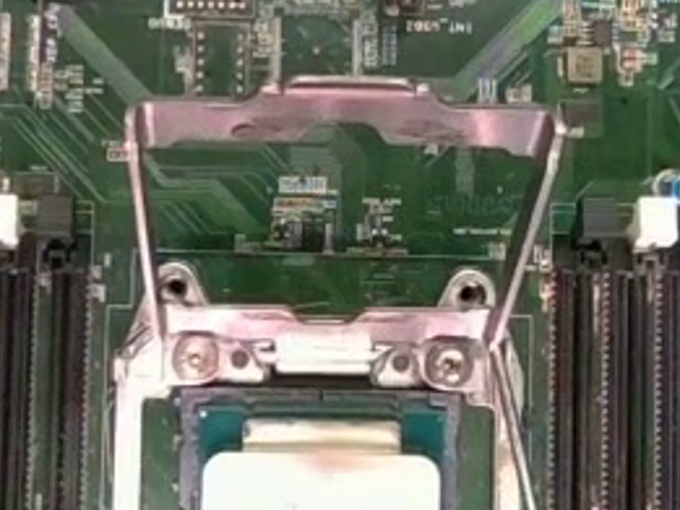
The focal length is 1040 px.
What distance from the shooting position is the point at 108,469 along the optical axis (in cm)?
19.3

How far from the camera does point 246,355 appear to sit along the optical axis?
191 mm

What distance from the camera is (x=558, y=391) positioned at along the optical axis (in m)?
0.198

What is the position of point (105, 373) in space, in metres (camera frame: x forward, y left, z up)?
(0.192, 0.044, -0.022)

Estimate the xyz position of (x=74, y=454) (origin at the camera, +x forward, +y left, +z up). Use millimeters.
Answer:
(192, 49, -37)

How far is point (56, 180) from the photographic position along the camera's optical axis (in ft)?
0.631

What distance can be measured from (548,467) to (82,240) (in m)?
0.096

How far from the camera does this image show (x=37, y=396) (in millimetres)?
192

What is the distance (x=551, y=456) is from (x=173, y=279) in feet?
0.254

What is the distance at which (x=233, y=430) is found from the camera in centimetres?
19.0

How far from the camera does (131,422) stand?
0.631ft

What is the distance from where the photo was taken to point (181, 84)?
194 millimetres

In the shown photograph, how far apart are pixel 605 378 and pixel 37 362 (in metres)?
0.105

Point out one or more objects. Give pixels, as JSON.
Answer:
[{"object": "cpu cover", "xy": [350, 118]}]

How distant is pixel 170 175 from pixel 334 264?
3.5 cm
